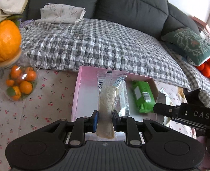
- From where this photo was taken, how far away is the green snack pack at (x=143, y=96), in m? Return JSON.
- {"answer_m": 0.265}
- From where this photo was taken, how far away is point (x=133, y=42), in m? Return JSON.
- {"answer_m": 0.435}
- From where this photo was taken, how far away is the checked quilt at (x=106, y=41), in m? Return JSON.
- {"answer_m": 0.362}
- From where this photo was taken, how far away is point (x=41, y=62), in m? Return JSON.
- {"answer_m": 0.281}
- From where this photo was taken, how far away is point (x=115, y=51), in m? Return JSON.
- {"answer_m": 0.339}
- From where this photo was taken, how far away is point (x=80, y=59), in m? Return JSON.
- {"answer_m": 0.303}
